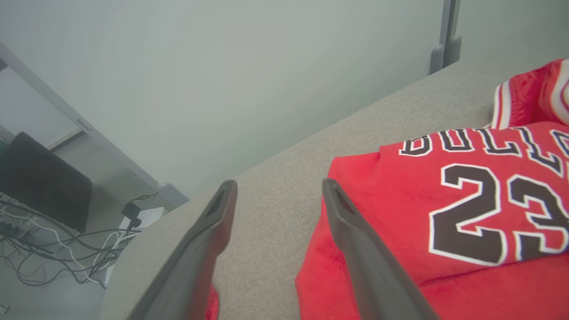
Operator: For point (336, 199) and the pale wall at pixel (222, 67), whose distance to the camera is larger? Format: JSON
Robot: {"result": "pale wall at pixel (222, 67)"}
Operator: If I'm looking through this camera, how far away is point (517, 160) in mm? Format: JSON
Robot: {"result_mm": 155}
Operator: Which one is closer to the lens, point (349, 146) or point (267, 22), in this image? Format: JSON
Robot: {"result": "point (349, 146)"}
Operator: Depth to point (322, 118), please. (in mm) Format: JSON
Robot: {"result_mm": 662}
